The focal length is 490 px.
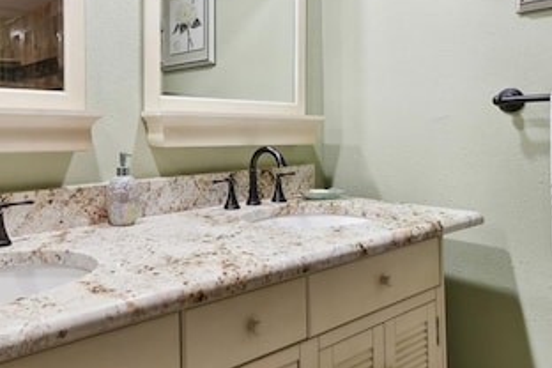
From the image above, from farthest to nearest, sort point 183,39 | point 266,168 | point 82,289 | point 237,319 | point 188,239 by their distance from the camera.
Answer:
1. point 266,168
2. point 183,39
3. point 188,239
4. point 237,319
5. point 82,289

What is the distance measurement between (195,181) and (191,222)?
0.71ft

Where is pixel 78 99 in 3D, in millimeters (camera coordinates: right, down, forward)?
(-519, -220, 1221)

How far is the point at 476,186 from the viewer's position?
1604mm

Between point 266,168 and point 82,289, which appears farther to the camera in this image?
point 266,168

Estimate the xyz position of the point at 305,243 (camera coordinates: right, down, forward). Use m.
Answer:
(0.05, 0.12, 1.10)

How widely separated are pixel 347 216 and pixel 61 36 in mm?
981

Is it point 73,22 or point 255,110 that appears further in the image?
point 255,110

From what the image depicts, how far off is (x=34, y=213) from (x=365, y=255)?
0.78 metres

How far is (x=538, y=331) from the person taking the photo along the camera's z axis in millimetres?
1547

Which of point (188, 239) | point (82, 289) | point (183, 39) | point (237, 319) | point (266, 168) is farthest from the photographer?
point (266, 168)

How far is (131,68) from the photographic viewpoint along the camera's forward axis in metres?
1.36

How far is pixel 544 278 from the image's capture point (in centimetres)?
152

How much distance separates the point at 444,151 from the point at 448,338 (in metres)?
0.61

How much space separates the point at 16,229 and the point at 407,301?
0.99m

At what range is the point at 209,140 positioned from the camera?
5.07ft

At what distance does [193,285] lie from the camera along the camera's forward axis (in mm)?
804

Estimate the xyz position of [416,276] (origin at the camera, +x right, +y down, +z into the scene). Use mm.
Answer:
(354, 233, 1388)

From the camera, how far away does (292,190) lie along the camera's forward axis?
6.02 feet

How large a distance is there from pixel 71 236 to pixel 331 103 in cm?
114

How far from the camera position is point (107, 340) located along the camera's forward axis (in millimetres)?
757

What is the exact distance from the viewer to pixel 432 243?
1.44 metres

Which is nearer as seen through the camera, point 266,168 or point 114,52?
point 114,52
